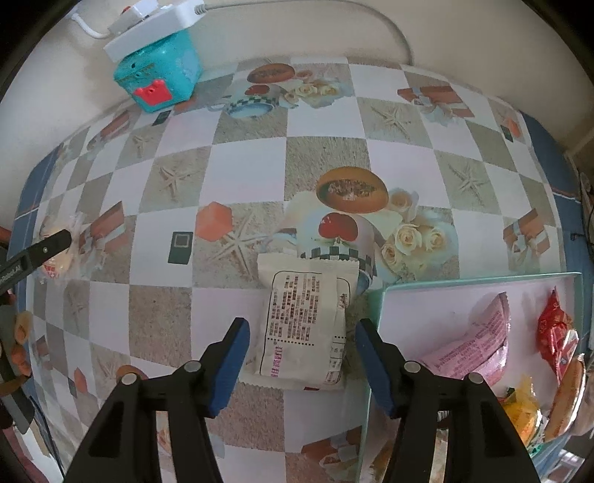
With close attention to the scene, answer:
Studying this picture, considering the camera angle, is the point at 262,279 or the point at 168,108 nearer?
the point at 262,279

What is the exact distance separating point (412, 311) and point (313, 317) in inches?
2.69

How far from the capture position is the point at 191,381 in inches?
2.48

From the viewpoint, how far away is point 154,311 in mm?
148

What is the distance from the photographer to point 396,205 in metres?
0.156

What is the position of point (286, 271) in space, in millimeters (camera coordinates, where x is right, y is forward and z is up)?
(-9, 144, -6)

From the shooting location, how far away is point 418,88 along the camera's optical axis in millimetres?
179

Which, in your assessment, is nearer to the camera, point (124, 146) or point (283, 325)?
point (283, 325)

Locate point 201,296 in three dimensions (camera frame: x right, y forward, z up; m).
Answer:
(-0.070, 0.149, -0.024)

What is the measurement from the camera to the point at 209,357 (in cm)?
7.6

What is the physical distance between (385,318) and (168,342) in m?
0.157

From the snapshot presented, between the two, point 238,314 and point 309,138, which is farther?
point 309,138

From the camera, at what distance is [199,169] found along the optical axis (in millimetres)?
169

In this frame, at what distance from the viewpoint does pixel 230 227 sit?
157 mm

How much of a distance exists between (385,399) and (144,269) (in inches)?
7.27

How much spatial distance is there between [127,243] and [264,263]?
5.19 inches

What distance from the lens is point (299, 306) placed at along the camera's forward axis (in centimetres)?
13.0
